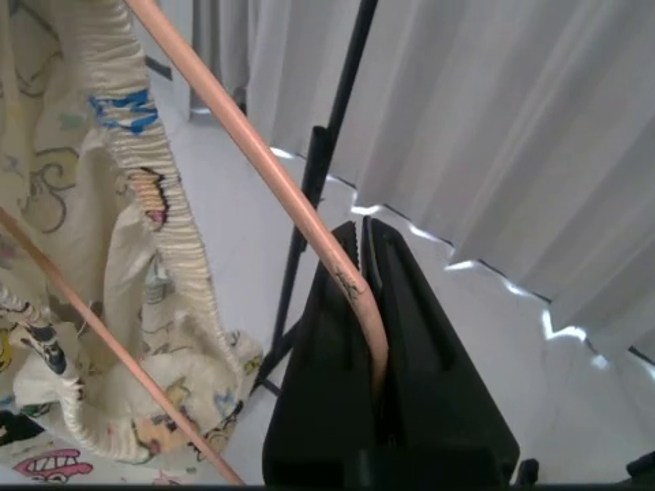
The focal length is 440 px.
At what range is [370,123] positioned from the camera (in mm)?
1537

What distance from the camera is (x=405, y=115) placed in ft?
4.703

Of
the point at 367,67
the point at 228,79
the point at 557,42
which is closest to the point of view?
the point at 557,42

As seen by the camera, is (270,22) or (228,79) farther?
(228,79)

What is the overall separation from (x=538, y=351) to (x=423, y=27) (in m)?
1.071

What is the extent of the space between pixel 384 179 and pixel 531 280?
0.630 meters

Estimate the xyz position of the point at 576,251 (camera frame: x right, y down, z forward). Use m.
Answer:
(0.785, 0.019, 1.387)

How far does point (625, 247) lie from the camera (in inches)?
49.59

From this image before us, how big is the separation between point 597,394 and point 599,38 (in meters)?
1.043

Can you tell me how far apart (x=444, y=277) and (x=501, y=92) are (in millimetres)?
644

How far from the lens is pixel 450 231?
5.284ft

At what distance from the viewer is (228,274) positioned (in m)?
1.386

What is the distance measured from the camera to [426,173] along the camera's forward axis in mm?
1531

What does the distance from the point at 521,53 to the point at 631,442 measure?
116.7cm

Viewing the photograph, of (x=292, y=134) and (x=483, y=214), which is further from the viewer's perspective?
(x=292, y=134)

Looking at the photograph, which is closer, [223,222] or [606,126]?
[606,126]

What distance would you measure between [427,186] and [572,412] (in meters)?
0.846

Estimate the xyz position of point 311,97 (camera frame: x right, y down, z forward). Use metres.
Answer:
(-0.058, -0.546, 1.618)

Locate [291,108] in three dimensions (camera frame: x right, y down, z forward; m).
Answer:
(-0.139, -0.526, 1.681)

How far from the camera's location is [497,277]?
1.610 metres

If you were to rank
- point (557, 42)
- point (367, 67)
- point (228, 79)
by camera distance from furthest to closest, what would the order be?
1. point (228, 79)
2. point (367, 67)
3. point (557, 42)

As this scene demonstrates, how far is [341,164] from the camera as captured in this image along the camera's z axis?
172.4 centimetres

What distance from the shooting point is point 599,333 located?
4.771 ft
